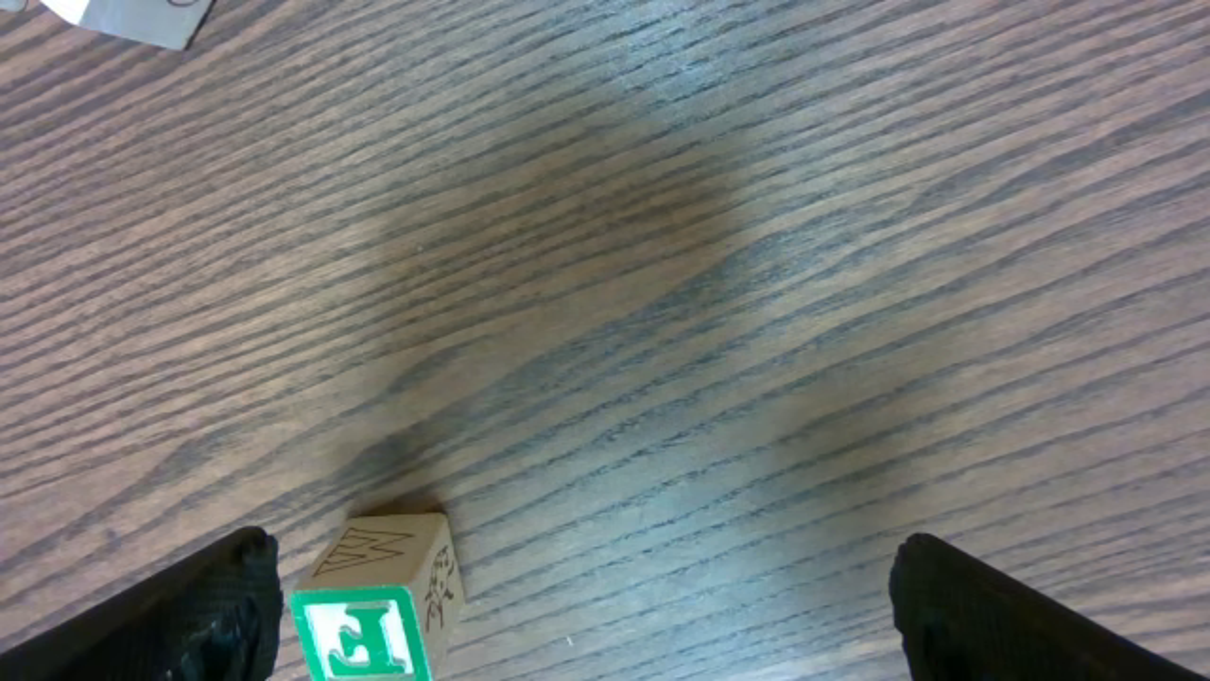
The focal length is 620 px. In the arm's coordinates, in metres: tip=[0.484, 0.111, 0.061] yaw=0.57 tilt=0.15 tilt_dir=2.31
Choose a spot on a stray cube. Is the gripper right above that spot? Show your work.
Stray cube: pixel (375, 602)
Spot straight below the gripper: (607, 404)
Offset right in the image ≈ -0.053 m
Offset up in the image ≈ -0.038 m
Image right, in the arm's axes = (cos(yaw), sin(yaw)) = (cos(0.57), sin(0.57)) = (0.842, 0.540)
Image up, in the arm's axes = (-sin(yaw), cos(yaw)) = (-0.540, 0.842)
Move = offset right · image right + offset up · image up = -0.053 · (0.842, 0.540) + (-0.038) · (-0.540, 0.842) = (-0.024, -0.061) m
Target = tip + move = (0.484, 0.111) + (-0.024, -0.061) = (0.460, 0.050) m
Length of the move = √((-0.024)² + (-0.061)²) = 0.066 m
Lined up (within 0.02 m)? 0.066 ≥ 0.02, so no
